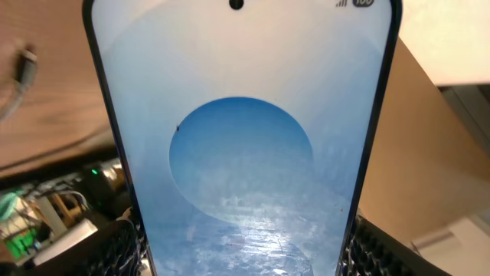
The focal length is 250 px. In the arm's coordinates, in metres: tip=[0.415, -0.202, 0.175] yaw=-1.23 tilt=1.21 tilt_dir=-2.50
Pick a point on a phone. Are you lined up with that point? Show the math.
Phone: at (243, 80)
Going straight down, the gripper lands at: (244, 226)
Gap right in the image ~ 0.030 m
Gap up in the image ~ 0.025 m
Image right, in the arm's axes = (cos(yaw), sin(yaw)) = (cos(-1.23), sin(-1.23)) = (0.334, -0.942)
Image up, in the arm's axes = (-sin(yaw), cos(yaw)) = (0.942, 0.334)
Move = gap right * image right + gap up * image up = 0.030 * (0.334, -0.942) + 0.025 * (0.942, 0.334) = (0.034, -0.020) m
Goal = tip + move = (0.415, -0.202) + (0.034, -0.020) = (0.449, -0.222) m
Distance to move = sqrt(0.034**2 + (-0.020)**2) = 0.039 m
Lined up (within 0.02 m)? 0.039 >= 0.02, so no
